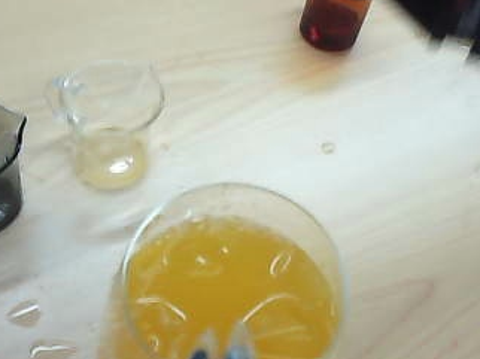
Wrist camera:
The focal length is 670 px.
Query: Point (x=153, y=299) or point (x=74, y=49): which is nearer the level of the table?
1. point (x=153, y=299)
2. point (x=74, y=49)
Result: 2
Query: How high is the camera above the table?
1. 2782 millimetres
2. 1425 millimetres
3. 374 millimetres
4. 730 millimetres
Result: 3
